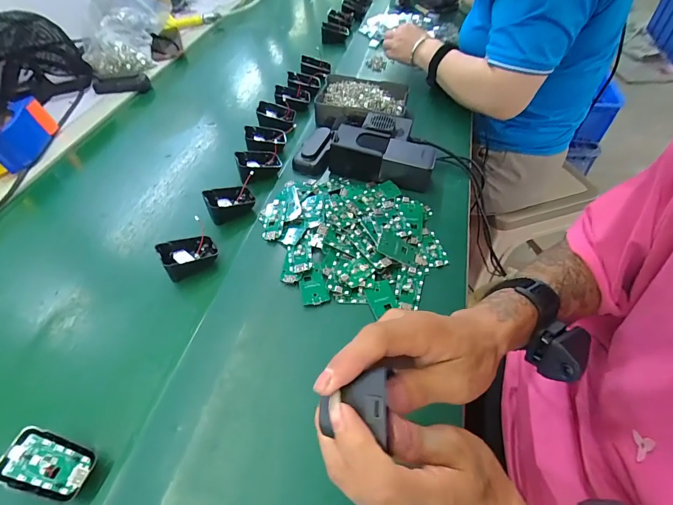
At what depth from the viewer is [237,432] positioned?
1.135 feet

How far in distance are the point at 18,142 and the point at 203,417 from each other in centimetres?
60.0

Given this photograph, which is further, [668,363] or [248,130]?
[248,130]

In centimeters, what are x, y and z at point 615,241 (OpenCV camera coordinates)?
(25.3, -1.0, 33.3)

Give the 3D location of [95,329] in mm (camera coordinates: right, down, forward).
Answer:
(-526, 168, 802)

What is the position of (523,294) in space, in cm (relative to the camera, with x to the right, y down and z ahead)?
(16.4, 3.6, 32.2)

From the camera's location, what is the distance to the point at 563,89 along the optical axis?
693 mm

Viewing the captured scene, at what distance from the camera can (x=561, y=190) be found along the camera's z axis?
0.911 m

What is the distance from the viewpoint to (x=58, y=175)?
0.695 m

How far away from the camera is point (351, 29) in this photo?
96.9 cm

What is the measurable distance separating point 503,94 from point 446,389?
60.1 cm

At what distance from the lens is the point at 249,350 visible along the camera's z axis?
40.1cm

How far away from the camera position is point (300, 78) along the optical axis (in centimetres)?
75.1

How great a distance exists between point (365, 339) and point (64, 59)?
3.241 feet

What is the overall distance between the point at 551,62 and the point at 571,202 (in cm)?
43.4

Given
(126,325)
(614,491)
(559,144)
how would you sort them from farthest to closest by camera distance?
(126,325), (559,144), (614,491)

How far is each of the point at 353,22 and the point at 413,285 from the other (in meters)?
0.846

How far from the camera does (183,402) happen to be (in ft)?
1.203

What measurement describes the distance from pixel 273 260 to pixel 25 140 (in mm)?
520

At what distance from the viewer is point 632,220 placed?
31.7 cm

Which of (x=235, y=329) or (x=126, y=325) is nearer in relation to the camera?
(x=235, y=329)

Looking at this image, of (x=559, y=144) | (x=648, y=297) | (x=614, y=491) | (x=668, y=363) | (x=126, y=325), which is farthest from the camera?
(x=126, y=325)
